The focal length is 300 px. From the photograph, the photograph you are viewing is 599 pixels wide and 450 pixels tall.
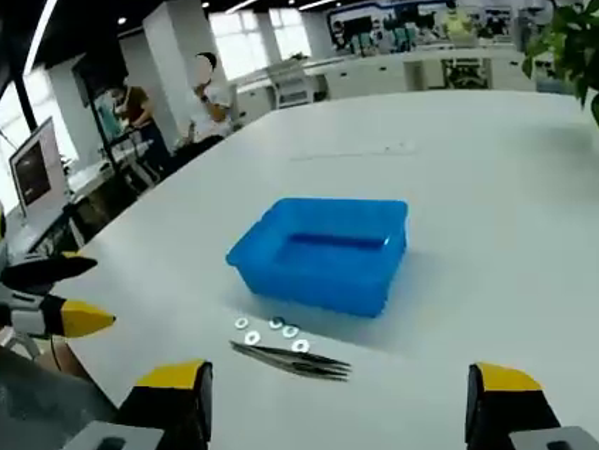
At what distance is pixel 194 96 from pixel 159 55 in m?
1.946

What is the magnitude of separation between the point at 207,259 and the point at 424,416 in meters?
0.339

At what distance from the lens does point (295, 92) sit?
284.1 centimetres

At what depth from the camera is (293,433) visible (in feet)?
0.608

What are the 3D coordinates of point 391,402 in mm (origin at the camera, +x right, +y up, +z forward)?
(63, -131, 185)

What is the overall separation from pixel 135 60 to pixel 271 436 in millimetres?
4934

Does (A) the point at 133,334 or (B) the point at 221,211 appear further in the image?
(B) the point at 221,211

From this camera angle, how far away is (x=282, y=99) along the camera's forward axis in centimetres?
295.3

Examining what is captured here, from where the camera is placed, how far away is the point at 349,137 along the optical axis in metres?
0.658

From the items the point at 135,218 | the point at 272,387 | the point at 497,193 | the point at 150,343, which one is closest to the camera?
the point at 272,387

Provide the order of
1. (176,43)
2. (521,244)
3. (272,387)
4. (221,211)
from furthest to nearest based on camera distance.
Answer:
(176,43)
(221,211)
(521,244)
(272,387)

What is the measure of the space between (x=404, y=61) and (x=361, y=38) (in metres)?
2.824

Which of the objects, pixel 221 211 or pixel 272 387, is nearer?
pixel 272 387

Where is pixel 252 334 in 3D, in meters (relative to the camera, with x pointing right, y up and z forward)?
(-0.048, -0.107, 0.280)

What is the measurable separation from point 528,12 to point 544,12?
29.1 cm

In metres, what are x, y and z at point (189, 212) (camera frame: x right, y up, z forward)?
(-0.223, 0.023, 0.575)

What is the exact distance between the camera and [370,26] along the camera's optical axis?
4.157 m

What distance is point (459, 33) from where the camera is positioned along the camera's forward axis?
336.2 centimetres

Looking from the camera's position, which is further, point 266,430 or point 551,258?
point 551,258

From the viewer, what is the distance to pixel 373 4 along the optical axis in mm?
4622

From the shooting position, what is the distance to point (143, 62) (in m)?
3.644

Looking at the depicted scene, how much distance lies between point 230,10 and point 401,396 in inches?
236.56

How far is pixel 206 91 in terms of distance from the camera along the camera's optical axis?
2097mm
